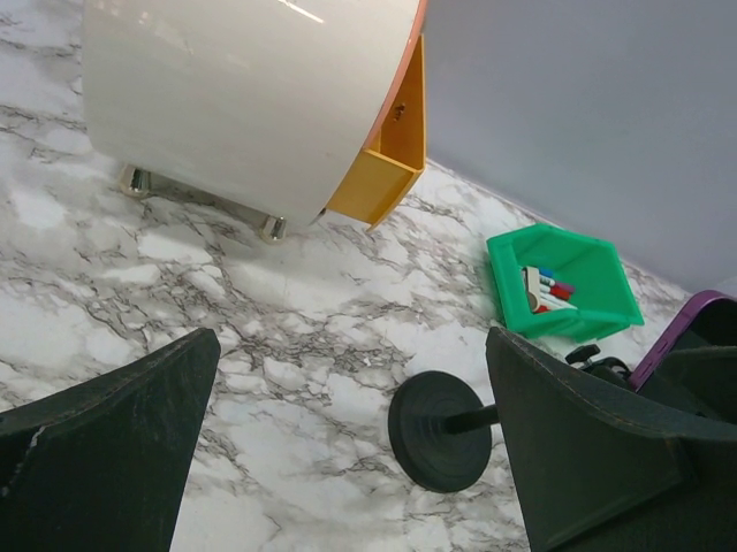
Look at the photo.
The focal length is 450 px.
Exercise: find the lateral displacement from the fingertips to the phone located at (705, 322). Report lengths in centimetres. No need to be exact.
Maybe 17 centimetres to the right.

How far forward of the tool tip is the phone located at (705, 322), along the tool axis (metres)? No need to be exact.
0.04 metres in the pointing direction.

